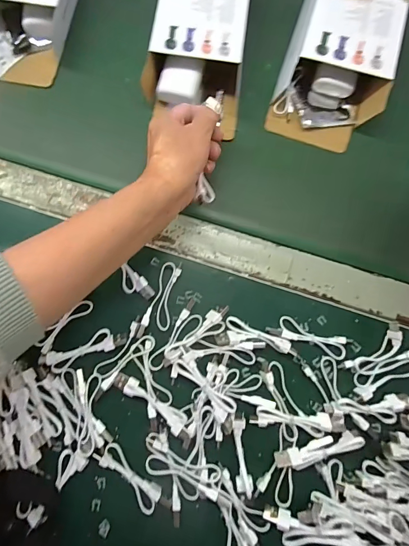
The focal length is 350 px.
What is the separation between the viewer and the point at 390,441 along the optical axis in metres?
0.348

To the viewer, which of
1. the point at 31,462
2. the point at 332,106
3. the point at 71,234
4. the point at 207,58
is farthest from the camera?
the point at 332,106

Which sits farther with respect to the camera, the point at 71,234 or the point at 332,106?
the point at 332,106

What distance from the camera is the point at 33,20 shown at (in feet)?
1.148

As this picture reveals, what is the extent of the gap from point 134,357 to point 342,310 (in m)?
0.210

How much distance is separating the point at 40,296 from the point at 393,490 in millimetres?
334

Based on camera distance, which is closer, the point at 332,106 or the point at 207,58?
the point at 207,58

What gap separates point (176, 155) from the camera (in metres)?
0.280

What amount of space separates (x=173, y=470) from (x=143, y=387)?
0.073m

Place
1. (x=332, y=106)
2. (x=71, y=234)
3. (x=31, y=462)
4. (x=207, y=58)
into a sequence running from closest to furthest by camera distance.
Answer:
1. (x=71, y=234)
2. (x=31, y=462)
3. (x=207, y=58)
4. (x=332, y=106)

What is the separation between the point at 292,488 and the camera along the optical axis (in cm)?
33.9

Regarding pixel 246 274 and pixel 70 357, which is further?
pixel 246 274

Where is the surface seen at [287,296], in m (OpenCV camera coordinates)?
(0.081, 0.021, 0.365)

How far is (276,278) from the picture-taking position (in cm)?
37.1

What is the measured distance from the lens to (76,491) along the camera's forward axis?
0.342m

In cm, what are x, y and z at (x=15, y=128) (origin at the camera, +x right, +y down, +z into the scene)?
(-23.3, -17.8, 39.1)

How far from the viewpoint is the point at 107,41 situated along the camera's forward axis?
0.398 meters

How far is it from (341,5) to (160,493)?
20.27 inches

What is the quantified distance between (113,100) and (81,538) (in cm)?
47.4

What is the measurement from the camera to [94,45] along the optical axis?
39.1cm

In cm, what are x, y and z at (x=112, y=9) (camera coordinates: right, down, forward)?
(-11.7, -33.5, 39.6)

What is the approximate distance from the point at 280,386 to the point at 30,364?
0.236 metres

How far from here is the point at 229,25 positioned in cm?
34.8
